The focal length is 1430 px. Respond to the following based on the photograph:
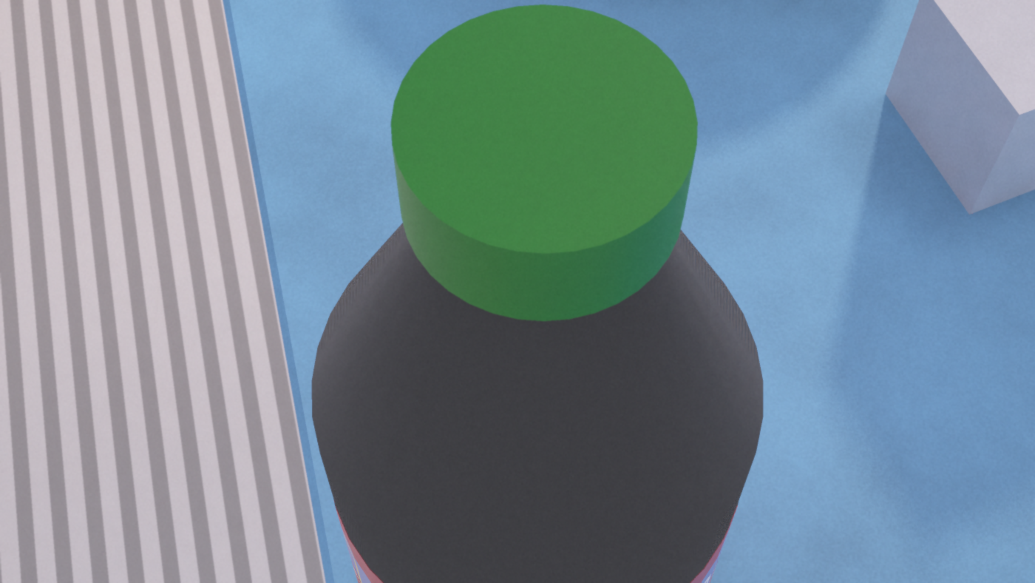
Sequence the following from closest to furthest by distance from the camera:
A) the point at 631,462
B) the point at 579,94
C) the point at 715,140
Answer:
the point at 579,94 → the point at 631,462 → the point at 715,140

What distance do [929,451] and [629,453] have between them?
0.183 metres

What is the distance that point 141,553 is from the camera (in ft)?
3.377

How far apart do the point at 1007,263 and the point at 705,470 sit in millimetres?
204

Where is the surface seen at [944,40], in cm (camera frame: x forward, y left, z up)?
(34.0, -10.2, 6.0)

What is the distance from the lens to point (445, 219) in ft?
0.440

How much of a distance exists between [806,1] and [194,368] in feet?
2.611

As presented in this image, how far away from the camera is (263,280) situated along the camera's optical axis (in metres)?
1.143

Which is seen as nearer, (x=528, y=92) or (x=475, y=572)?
(x=528, y=92)

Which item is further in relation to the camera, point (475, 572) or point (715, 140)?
point (715, 140)

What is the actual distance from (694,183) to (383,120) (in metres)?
0.082

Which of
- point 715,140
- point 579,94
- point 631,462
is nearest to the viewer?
point 579,94

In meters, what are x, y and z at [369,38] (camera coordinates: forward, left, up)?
(0.386, 0.040, 0.068)

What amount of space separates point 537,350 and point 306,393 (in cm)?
19.0

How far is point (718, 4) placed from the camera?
1.286 feet

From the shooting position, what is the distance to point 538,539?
16.8 cm

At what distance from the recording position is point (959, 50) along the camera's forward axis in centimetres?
33.6

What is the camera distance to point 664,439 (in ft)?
0.543

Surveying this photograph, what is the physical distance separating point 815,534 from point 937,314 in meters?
0.065

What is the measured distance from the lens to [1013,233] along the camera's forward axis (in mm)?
355

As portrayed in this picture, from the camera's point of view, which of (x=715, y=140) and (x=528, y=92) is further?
(x=715, y=140)

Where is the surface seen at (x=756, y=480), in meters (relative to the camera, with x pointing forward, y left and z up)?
(0.322, -0.054, -0.043)

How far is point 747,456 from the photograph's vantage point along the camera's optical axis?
18.2cm
